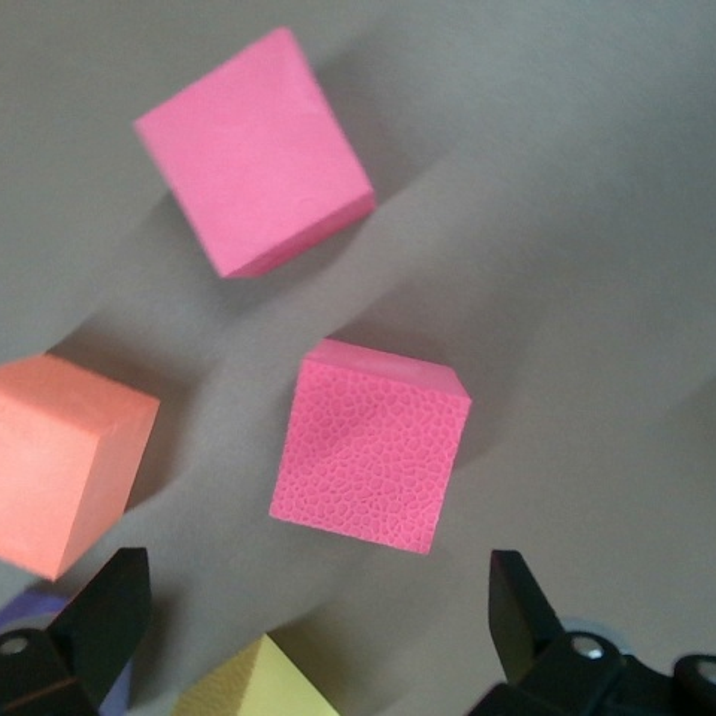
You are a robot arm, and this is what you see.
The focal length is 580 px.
**Should you shift left or right to be lined up with the pale pink block located at (249, 148)?**
left

**Could you work out how far sideways the hand needs to shift to line up with the yellow block located at (258, 682) (mm)? Number only. Positive means right.**
-33

**State the up/down offset of the red block located at (41, 439) from the gripper's pointing line in the gripper frame. (in mm) Number only. Count up as positive.**
+30

**how far left-right is the red block located at (41, 439) relative to the hand
(in mm) Number only. Use signs: + is right.**
-106

